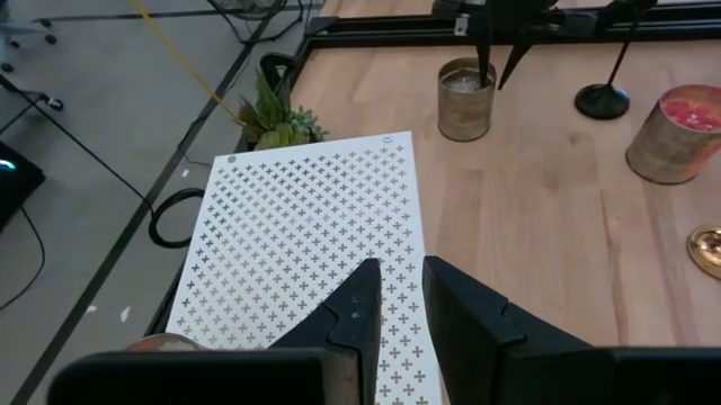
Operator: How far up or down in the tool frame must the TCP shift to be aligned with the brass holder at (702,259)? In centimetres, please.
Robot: Down by 12.9 cm.
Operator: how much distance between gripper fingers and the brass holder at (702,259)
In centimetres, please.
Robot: Around 44.6 cm.
